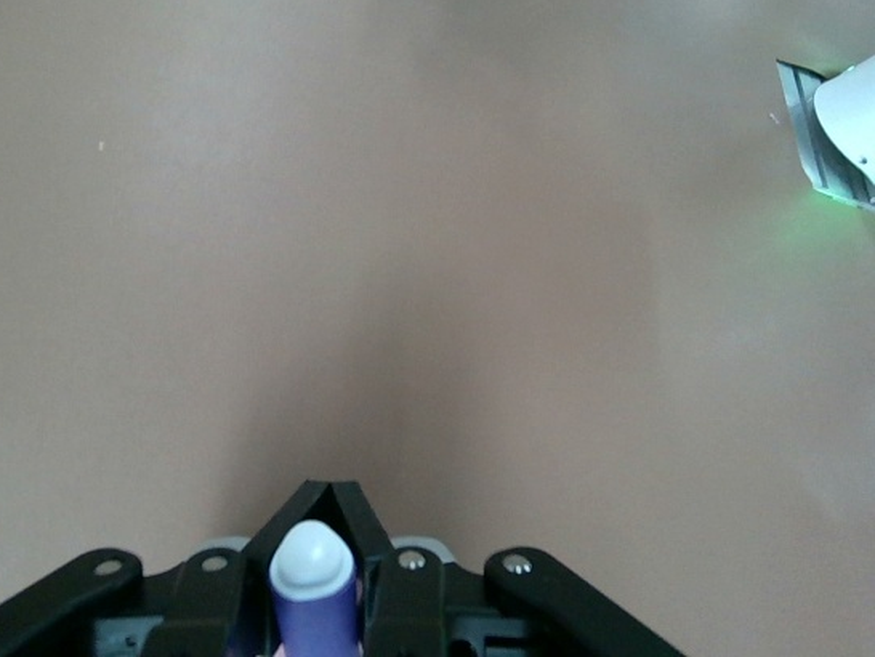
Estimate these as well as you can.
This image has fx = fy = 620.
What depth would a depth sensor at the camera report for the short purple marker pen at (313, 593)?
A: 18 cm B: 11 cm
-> B
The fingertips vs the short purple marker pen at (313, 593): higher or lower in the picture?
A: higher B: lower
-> A
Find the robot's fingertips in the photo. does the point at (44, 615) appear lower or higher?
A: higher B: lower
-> B
